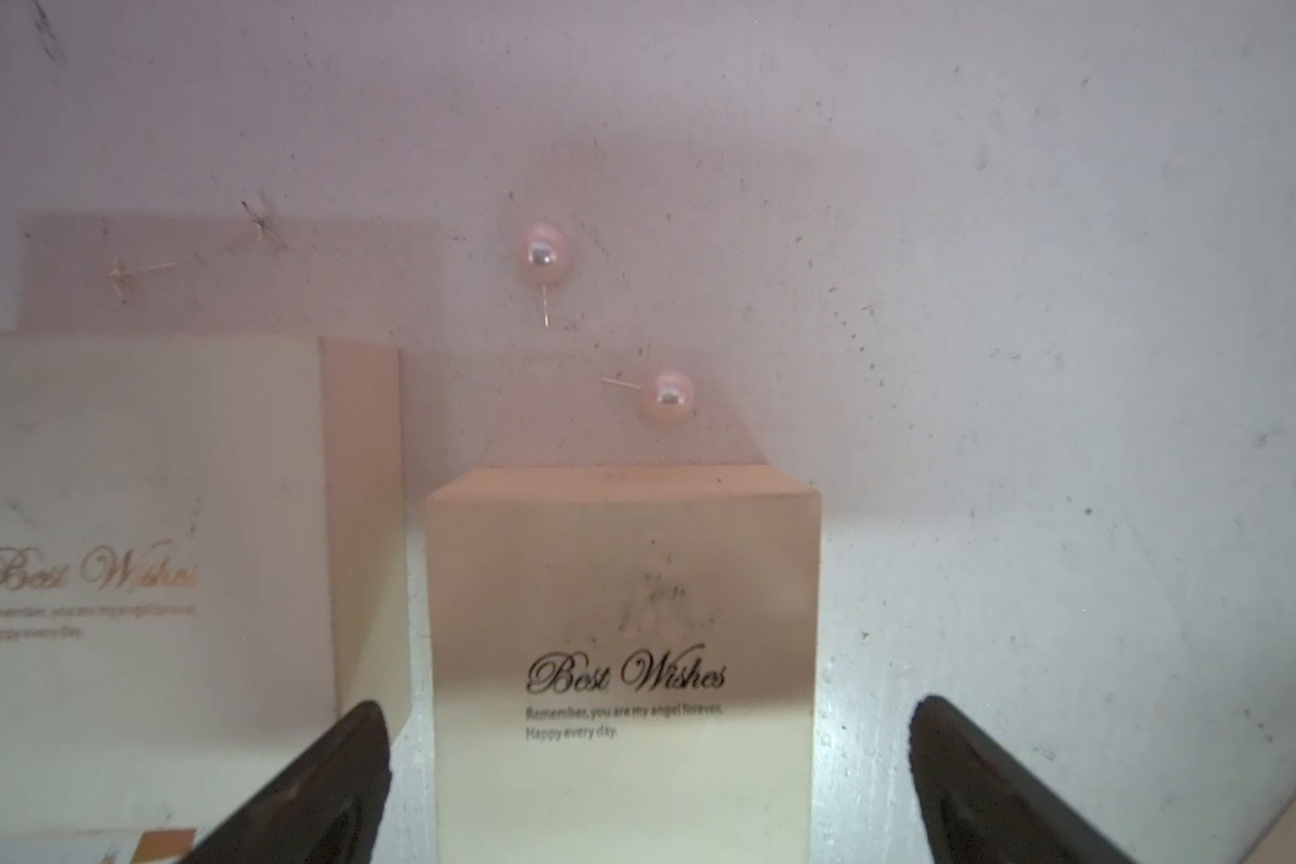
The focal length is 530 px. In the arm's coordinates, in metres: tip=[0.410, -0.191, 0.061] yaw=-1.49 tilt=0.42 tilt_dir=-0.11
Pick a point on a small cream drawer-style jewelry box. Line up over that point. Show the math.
Small cream drawer-style jewelry box: at (624, 626)
Going straight down, the gripper lands at: (634, 687)
Gap right in the picture ≈ -0.002 m
Gap up in the picture ≈ 0.013 m
Picture right, in the arm's axes = (cos(yaw), sin(yaw)) = (cos(-1.49), sin(-1.49)) = (0.081, -0.997)
Picture up, in the arm's axes = (-sin(yaw), cos(yaw)) = (0.997, 0.081)
Move = gap right × picture right + gap up × picture up = -0.002 × (0.081, -0.997) + 0.013 × (0.997, 0.081) = (0.013, 0.003) m
Goal = tip + move = (0.410, -0.191) + (0.013, 0.003) = (0.423, -0.188) m
Length of the move = √(0.013² + 0.003²) = 0.013 m
Lined up before the move (within 0.02 m)? 0.013 < 0.02, so yes
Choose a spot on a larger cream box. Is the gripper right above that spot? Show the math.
Larger cream box: at (104, 545)
Going straight down, the gripper lands at: (634, 687)
Gap right in the picture ≈ -0.100 m
Gap up in the picture ≈ 0.031 m
Picture right, in the arm's axes = (cos(yaw), sin(yaw)) = (cos(-1.49), sin(-1.49)) = (0.081, -0.997)
Picture up, in the arm's axes = (-sin(yaw), cos(yaw)) = (0.997, 0.081)
Move = gap right × picture right + gap up × picture up = -0.100 × (0.081, -0.997) + 0.031 × (0.997, 0.081) = (0.023, 0.102) m
Goal = tip + move = (0.410, -0.191) + (0.023, 0.102) = (0.433, -0.089) m
Length of the move = √(0.023² + 0.102²) = 0.105 m
Lined up (within 0.02 m)? 0.105 ≥ 0.02, so no
